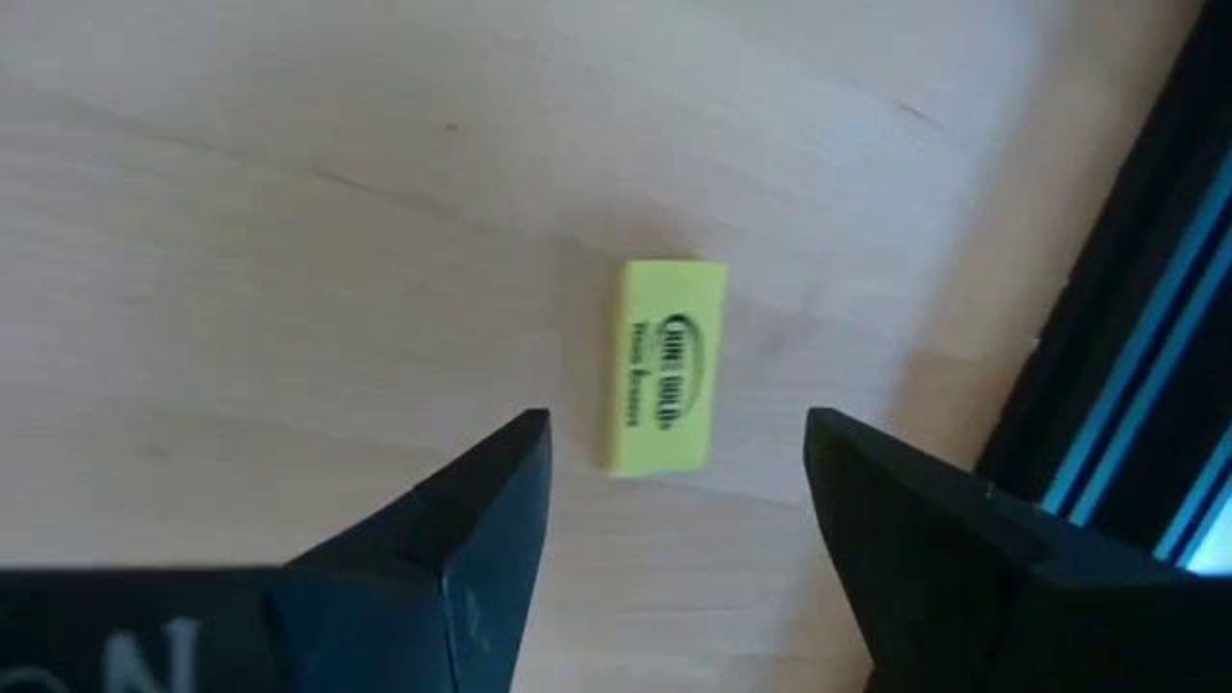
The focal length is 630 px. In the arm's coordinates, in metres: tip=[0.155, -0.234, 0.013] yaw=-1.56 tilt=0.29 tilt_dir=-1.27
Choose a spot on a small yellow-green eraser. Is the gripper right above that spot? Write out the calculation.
Small yellow-green eraser: at (668, 310)
Going straight down, the gripper lands at: (627, 405)
Gap right in the image ~ 0.009 m
Gap up in the image ~ 0.020 m
Image right, in the arm's axes = (cos(yaw), sin(yaw)) = (cos(-1.56), sin(-1.56)) = (0.011, -1.000)
Image up, in the arm's axes = (-sin(yaw), cos(yaw)) = (1.000, 0.011)
Move = gap right * image right + gap up * image up = 0.009 * (0.011, -1.000) + 0.020 * (1.000, 0.011) = (0.020, -0.009) m
Target = tip + move = (0.155, -0.234) + (0.020, -0.009) = (0.175, -0.243) m
Distance to move = sqrt(0.020**2 + (-0.009)**2) = 0.022 m
Lined up (within 0.02 m)? 0.022 >= 0.02, so no
